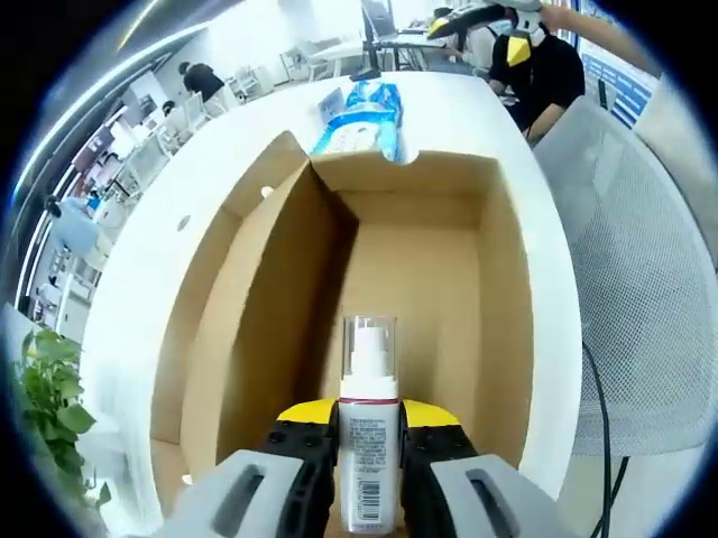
The distance of the surface at (328,432) from the surface at (276,231) is about 12.8 centimeters.
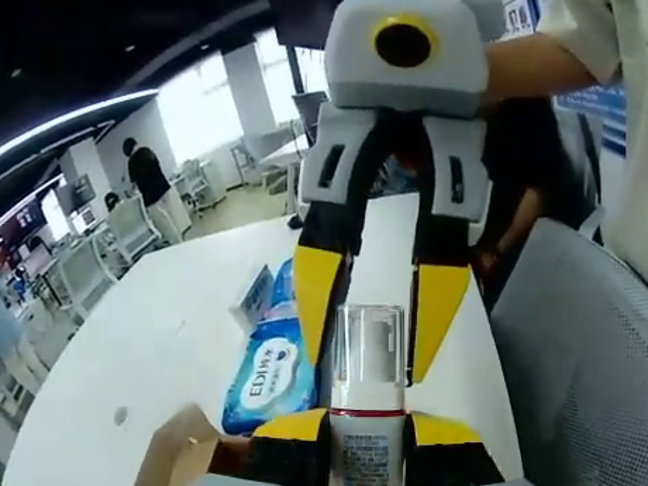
The distance of the surface at (288,269) from the surface at (238,196) is about 430.6 centimeters.
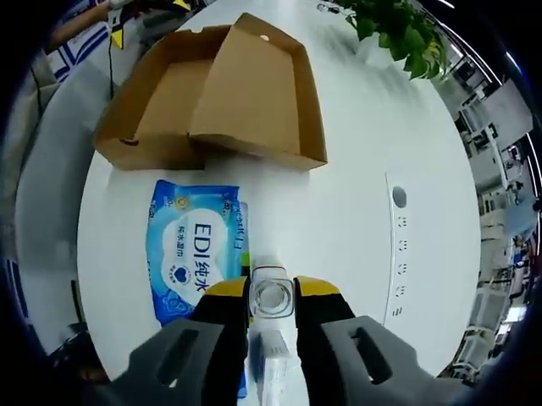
The distance of the surface at (322,271) from the surface at (405,181) is about 23.9 centimeters.
